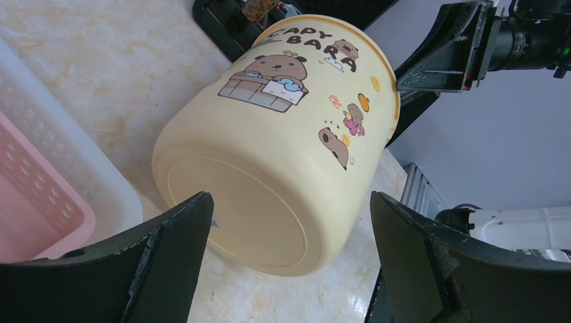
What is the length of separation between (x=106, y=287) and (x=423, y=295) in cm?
8.7

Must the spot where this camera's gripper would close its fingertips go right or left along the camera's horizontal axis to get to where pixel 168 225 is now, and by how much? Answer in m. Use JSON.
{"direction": "left", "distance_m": 0.041}

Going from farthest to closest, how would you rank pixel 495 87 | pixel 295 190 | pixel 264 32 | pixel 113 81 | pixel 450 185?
pixel 450 185 → pixel 495 87 → pixel 113 81 → pixel 264 32 → pixel 295 190

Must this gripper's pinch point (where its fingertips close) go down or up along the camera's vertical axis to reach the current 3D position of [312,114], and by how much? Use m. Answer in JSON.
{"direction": "up", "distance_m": 0.058}

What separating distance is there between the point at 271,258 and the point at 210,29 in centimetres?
41.5

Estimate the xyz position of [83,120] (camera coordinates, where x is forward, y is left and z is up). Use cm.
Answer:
(32.6, 23.5, 4.7)

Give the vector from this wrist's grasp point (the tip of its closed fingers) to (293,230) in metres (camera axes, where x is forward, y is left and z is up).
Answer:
(0.089, -0.003, -0.037)

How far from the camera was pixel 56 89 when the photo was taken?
322mm

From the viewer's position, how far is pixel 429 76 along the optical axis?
355 mm

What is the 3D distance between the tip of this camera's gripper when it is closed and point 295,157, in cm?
6.5

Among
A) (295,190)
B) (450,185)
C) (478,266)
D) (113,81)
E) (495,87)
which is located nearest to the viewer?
(478,266)

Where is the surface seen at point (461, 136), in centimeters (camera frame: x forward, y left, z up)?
(75.6, -44.8, 6.5)

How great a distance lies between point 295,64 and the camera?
0.263m

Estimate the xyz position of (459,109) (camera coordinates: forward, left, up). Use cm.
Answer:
(72.4, -42.5, 13.1)

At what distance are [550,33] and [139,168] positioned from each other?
1.694ft

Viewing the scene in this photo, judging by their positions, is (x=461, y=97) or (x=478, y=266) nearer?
(x=478, y=266)

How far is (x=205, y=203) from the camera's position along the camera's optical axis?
0.445 feet

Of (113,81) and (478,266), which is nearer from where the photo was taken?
(478,266)

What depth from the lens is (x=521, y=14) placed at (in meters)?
0.345

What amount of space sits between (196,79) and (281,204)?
31.9 centimetres

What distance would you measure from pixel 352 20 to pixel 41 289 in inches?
28.85

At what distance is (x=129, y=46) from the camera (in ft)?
1.334

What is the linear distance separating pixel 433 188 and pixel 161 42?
0.790 meters

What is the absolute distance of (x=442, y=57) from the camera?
346mm

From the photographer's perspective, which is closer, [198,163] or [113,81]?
[198,163]

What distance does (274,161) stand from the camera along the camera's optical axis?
0.679 feet

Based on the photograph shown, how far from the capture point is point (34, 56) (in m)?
0.322
